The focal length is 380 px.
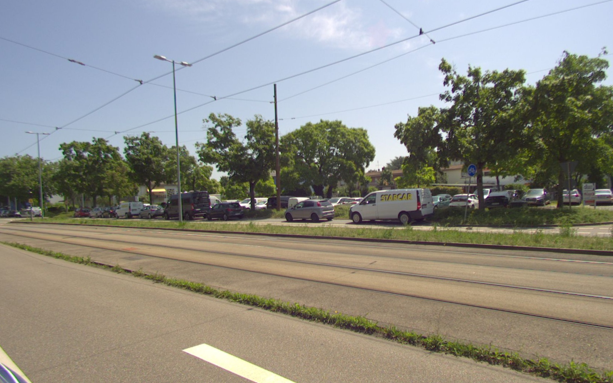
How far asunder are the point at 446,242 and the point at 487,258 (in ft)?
8.30

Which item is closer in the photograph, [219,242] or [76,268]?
[76,268]

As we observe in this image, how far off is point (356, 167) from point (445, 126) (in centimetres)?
3239

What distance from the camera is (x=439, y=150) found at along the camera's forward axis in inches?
926

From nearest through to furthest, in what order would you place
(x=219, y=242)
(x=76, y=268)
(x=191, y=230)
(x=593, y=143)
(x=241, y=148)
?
(x=76, y=268)
(x=219, y=242)
(x=191, y=230)
(x=593, y=143)
(x=241, y=148)

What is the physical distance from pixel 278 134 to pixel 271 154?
8.79ft

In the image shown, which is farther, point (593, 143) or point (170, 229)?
point (593, 143)

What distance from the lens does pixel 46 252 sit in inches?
521

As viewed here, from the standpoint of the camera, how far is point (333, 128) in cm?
5718

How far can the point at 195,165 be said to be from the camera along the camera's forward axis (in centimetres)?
3971

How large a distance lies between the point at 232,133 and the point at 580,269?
104 feet

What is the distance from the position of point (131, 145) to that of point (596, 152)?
1810 inches

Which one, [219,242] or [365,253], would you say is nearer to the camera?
[365,253]

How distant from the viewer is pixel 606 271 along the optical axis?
20.5ft

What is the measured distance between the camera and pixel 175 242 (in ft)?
45.8

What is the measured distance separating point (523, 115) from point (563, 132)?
533cm

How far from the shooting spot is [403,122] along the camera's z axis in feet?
73.6

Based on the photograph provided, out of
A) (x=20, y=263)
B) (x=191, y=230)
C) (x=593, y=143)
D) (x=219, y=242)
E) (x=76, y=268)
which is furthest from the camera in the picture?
(x=593, y=143)

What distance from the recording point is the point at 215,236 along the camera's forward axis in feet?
51.5

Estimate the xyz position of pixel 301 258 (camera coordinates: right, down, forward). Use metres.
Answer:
(-0.12, 1.60, 9.21)

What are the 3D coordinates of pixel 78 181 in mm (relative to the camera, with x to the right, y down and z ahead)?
(-36035, -1556, 60854)

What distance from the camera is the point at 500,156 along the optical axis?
19.4 m

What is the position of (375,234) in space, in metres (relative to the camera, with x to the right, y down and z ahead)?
(2.31, 1.39, 12.39)
